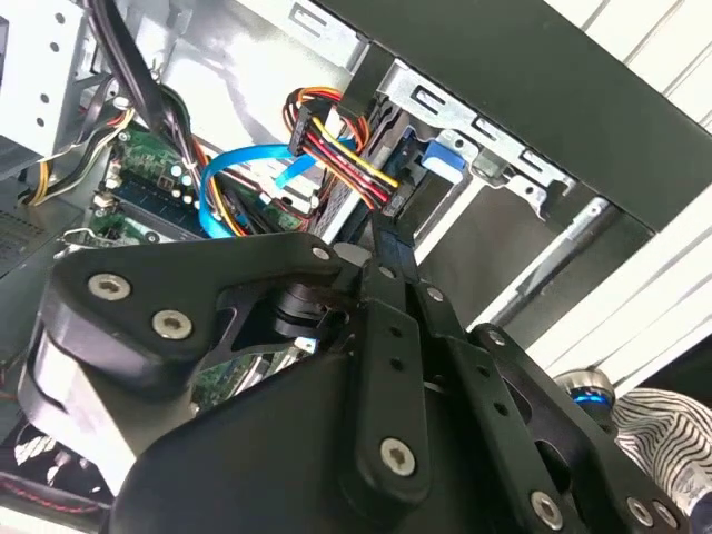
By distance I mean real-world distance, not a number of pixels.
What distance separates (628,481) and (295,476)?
2.66 inches

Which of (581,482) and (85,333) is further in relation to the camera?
(581,482)

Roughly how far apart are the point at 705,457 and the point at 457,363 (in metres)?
0.735

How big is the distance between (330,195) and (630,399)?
0.693 m

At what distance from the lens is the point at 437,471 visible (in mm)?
73

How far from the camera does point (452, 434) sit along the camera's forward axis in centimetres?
8.2

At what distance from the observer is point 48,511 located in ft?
1.037

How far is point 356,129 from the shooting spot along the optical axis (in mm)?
228

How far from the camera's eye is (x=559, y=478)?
0.309ft

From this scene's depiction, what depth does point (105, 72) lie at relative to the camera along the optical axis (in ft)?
0.782

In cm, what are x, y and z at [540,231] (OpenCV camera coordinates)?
(8.6, -1.5, 20.4)

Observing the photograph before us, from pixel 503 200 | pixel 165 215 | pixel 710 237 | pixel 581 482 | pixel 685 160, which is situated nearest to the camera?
pixel 581 482

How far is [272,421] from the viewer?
0.067 metres

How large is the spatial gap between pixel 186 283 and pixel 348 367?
0.034 meters

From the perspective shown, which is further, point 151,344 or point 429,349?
point 429,349

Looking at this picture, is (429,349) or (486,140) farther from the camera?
(486,140)

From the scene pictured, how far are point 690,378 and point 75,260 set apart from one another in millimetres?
830

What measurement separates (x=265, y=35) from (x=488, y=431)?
296 mm

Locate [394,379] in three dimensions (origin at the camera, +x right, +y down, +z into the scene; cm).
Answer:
(0.7, 2.0, 7.7)

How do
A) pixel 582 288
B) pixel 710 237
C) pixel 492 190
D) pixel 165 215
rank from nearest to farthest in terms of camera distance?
pixel 582 288, pixel 492 190, pixel 165 215, pixel 710 237

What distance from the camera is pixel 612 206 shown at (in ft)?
0.552

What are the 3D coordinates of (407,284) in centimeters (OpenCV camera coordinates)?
(1.5, 0.6, 12.7)

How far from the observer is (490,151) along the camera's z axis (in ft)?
0.579
